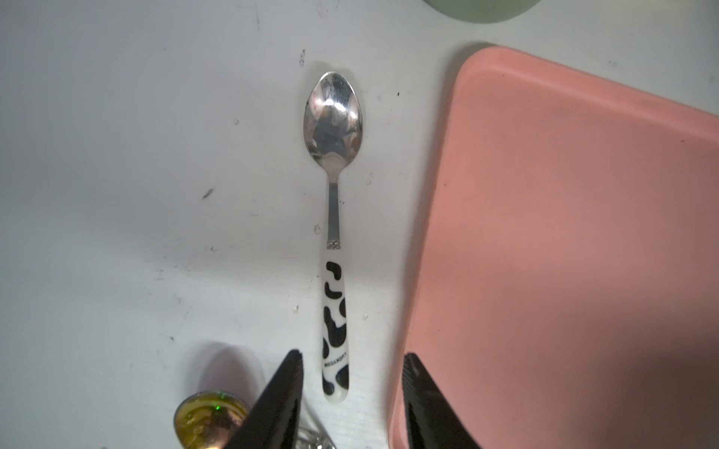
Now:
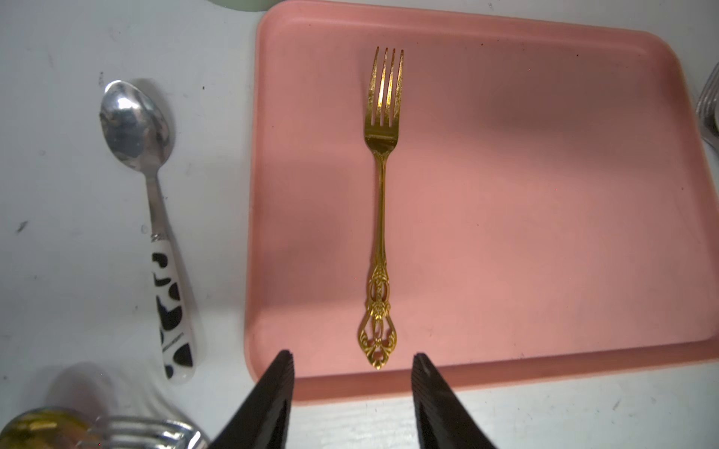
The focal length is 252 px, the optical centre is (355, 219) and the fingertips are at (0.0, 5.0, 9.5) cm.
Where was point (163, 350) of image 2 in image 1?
[326, 363]
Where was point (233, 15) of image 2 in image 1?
[442, 21]
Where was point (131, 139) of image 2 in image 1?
[332, 139]
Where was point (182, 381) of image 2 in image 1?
[336, 400]
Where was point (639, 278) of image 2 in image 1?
out of view
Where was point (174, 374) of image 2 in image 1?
[333, 393]
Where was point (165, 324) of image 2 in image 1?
[332, 339]
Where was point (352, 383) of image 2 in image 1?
out of view
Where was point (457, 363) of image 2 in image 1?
out of view
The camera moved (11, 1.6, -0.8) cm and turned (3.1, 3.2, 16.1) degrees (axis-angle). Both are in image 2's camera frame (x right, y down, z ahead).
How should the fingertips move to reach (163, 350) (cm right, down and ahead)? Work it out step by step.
Match in image 1: (326, 363)
Lens distortion: small
Without the rotation = (326, 363) rotated by (-3.1, -3.2, -16.1) degrees = (355, 387)
Shift in x = 355 − 163 = 192 px
Pixels from centre = 355 − 355 = 0 px
Depth = (focal length × move right − pixels from centre × move ahead) / shift = (252 × 11 − 0 × (-0.8)) / 192 = (2772 − 0) / 192 = 2772 / 192 = 14.4 cm
Right of the camera ≈ -11.0 cm
Down from the camera ≈ 7.0 cm
From the fingertips = (right, down, depth) − fingertips = (-11.0, 7.0, 14.4) − (0.0, 5.0, 9.5) = (-11.0, 2.0, 4.9) cm
Is that point where the fingertips would close? no
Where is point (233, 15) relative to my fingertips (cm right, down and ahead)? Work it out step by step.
Match in image 1: (442, 21)
Lens distortion: small
Without the rotation = (442, 21) rotated by (-3.1, -3.2, -16.1) degrees = (370, 31)
Shift in x = 370 − 233 = 137 px
Pixels from centre = 370 − 355 = 15 px
Depth = (focal length × move right − pixels from centre × move ahead) / shift = (252 × 11 − 15 × (-0.8)) / 137 = (2772 − (-12)) / 137 = 2784 / 137 = 20.3 cm
Right of the camera ≈ -9.8 cm
Down from the camera ≈ -15.4 cm
From the fingertips = (right, down, depth) − fingertips = (-9.8, -15.4, 20.3) − (0.0, 5.0, 9.5) = (-9.8, -20.4, 10.8) cm
Is that point where the fingertips would close? no
